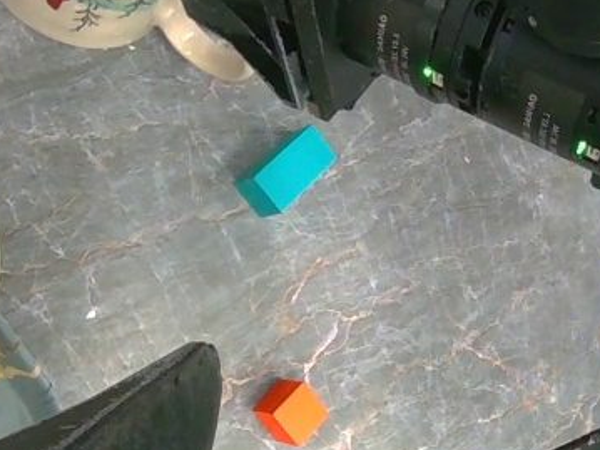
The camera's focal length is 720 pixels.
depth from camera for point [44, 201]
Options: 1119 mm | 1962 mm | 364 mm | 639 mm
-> 364 mm
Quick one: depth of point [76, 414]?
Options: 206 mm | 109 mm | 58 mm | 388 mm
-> 109 mm
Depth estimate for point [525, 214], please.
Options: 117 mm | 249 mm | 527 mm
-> 527 mm
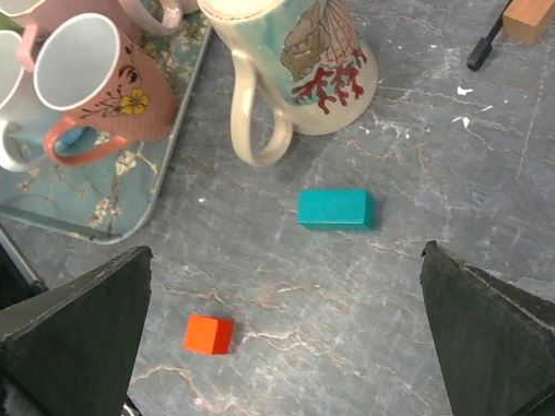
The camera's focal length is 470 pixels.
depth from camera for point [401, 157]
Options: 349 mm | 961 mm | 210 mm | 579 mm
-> 349 mm
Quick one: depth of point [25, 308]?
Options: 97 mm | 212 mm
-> 97 mm
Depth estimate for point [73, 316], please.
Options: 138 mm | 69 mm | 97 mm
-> 97 mm
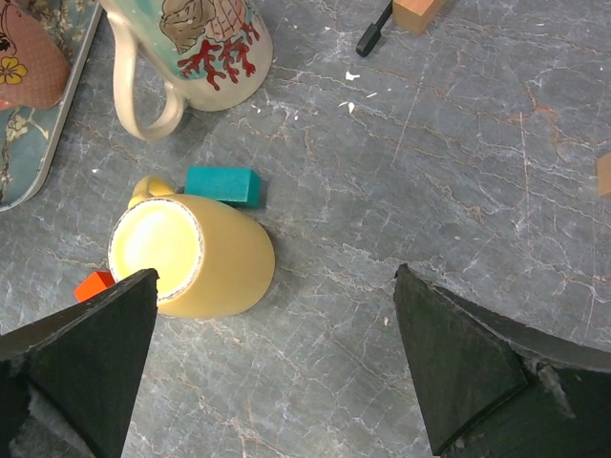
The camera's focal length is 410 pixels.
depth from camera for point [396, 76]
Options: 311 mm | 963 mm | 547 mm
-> 311 mm
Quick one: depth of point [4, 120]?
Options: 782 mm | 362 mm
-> 362 mm
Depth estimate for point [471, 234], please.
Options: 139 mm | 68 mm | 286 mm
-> 286 mm
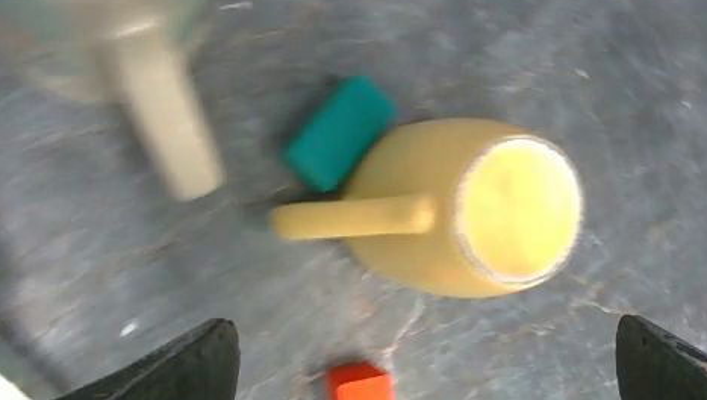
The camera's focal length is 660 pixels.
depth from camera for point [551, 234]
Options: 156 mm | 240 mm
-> 240 mm
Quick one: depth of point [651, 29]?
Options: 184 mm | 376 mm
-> 376 mm
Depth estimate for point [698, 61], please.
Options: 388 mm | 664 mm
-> 388 mm
